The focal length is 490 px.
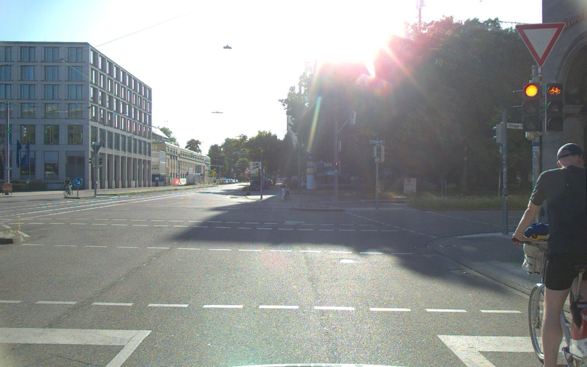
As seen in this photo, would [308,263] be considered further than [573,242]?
Yes

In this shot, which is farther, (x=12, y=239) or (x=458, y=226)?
(x=458, y=226)

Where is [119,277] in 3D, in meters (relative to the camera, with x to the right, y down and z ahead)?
(-2.87, 1.48, 7.95)

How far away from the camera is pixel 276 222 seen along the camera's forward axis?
60.7ft

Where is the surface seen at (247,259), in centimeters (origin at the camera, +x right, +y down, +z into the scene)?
(-103, 151, 995)

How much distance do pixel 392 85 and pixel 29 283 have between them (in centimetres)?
3863

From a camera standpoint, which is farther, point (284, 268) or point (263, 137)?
point (263, 137)

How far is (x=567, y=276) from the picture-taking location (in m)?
3.62

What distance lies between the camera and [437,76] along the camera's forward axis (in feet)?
141

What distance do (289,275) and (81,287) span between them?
10.5 feet

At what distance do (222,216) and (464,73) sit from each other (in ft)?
96.6

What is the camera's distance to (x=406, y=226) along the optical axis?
17.5 meters

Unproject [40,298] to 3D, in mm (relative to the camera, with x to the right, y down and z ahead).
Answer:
(-3388, 1473, 6498)

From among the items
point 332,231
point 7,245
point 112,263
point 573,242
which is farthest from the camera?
point 332,231

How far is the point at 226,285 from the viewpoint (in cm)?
771

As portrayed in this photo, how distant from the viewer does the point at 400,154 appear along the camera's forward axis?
4637 cm

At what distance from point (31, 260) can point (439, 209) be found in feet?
62.9

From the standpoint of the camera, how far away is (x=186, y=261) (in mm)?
9667

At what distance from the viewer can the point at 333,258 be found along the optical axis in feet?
33.9

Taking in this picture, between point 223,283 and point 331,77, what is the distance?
42.1 m

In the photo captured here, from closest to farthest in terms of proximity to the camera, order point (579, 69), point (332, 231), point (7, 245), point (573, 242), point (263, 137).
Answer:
point (573, 242) < point (7, 245) < point (579, 69) < point (332, 231) < point (263, 137)

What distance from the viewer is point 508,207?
79.6ft

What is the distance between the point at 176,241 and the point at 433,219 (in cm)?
1152
